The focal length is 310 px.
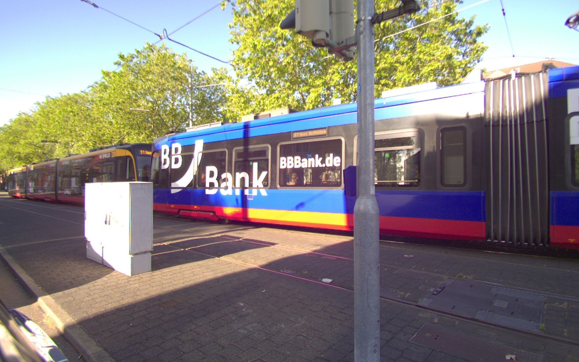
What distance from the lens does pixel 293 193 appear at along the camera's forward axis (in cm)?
836

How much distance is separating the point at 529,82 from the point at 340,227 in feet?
15.1

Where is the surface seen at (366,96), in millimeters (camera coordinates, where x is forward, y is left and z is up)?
(1903, -467, 500)

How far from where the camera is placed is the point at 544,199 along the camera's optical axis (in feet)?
18.0

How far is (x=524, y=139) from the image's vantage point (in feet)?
18.6

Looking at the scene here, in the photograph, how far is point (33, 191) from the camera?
27215 millimetres

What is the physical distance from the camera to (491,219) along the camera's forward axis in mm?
5798

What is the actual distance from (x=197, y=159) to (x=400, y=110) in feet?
21.9

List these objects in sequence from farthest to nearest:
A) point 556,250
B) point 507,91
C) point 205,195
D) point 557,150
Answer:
point 205,195, point 556,250, point 507,91, point 557,150

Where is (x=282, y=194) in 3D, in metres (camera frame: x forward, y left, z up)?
(8.55, 0.19, -0.35)

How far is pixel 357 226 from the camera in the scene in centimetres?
735

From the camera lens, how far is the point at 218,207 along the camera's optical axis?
1009cm

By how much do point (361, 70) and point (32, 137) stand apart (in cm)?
7445

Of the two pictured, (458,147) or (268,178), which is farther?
(268,178)

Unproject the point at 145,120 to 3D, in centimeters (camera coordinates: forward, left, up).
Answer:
(3567, 1677, 681)

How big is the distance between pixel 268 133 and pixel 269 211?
85.4 inches

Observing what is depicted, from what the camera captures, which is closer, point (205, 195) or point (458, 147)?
point (458, 147)

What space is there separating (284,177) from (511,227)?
507 centimetres

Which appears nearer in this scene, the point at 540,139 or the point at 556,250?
the point at 540,139

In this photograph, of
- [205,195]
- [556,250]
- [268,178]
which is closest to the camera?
[556,250]

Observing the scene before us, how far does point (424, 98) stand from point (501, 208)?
2508 mm

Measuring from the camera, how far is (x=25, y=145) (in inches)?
2151

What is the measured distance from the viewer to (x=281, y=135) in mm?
8683
